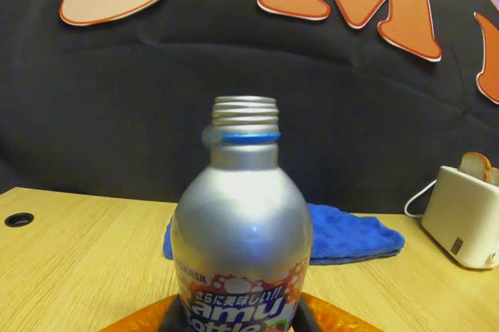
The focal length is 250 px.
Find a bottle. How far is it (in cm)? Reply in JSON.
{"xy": [242, 227], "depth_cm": 8.7}
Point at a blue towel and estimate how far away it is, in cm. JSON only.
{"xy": [353, 239], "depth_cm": 32.0}
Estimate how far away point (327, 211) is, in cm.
39.6
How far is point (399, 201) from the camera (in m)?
0.50
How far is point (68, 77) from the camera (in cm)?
33.0
